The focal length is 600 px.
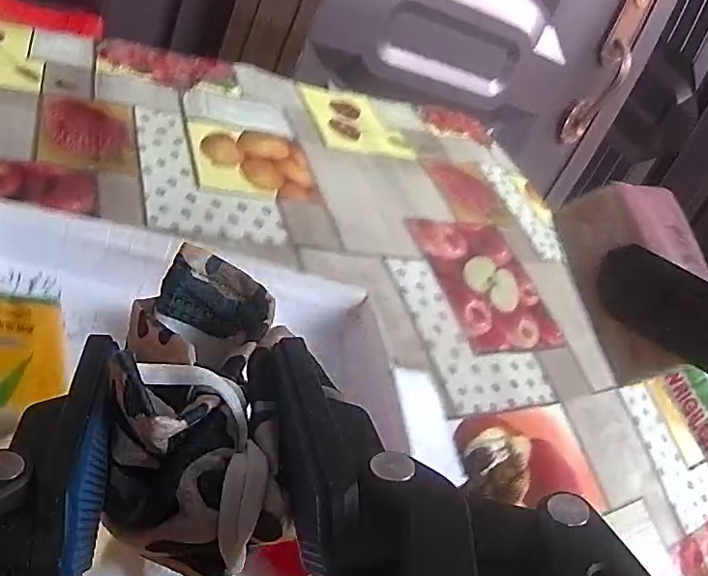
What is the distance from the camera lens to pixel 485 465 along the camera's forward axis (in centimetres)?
37.6

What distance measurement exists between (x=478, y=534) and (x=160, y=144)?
1.508 ft

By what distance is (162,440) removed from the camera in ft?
0.319

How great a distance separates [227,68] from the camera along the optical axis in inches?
24.56

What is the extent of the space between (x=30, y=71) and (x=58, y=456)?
50.5 centimetres

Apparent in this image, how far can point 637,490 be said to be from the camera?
0.451m

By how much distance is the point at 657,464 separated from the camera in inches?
18.99

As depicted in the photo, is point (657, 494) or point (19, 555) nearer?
point (19, 555)

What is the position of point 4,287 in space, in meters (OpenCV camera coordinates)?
(-0.199, 0.003, 0.301)

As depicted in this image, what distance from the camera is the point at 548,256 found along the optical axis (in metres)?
0.632

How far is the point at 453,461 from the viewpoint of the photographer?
36.3cm

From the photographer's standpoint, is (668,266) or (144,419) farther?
(668,266)

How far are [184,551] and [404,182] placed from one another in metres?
0.552

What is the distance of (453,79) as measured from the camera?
1028 mm

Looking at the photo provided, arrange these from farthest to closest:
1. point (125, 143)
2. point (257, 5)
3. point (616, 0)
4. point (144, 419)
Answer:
1. point (616, 0)
2. point (257, 5)
3. point (125, 143)
4. point (144, 419)

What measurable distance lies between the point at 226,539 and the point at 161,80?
538 mm

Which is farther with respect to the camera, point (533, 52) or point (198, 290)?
point (533, 52)

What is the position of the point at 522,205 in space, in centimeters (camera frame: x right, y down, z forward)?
(20.4, -9.1, 68.8)

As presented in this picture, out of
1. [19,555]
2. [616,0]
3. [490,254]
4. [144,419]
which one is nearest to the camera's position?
[19,555]

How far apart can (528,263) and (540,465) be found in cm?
24.2

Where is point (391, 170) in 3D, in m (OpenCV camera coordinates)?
(0.042, -0.122, 0.629)

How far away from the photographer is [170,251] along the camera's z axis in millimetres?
346

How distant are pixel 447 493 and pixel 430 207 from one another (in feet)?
1.777
